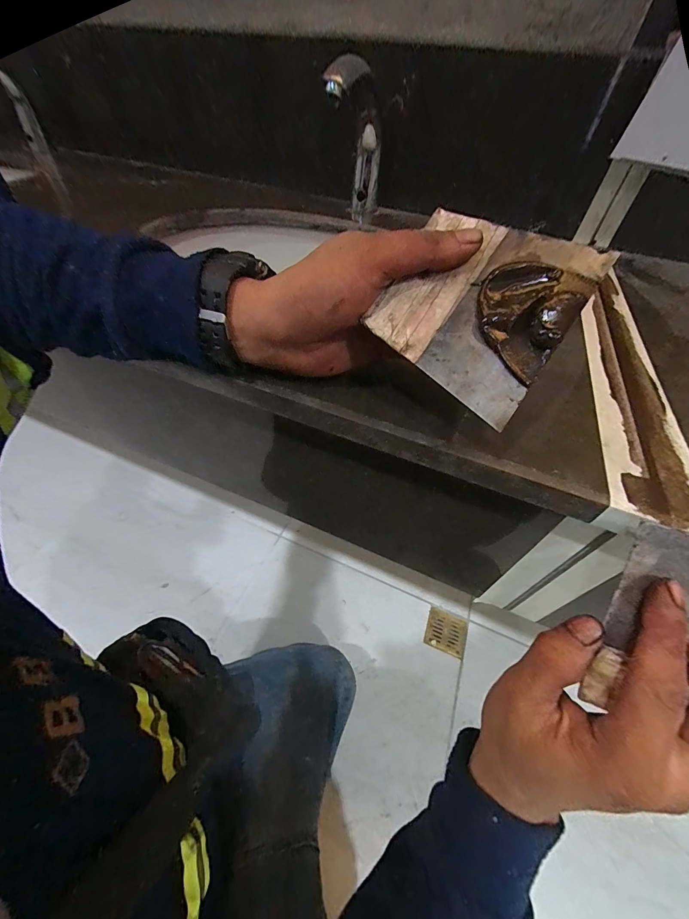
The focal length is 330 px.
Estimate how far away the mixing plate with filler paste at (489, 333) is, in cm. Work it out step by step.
Endpoints: (613, 252), (495, 430)
Actual span ~ 11.6 cm
Span in pixels = sqrt((613 - 495)**2 + (430 - 252)**2) = 214 px
Depth = focal length * actual span / span in pixels = 330 * 11.6 / 214 = 17.9 cm
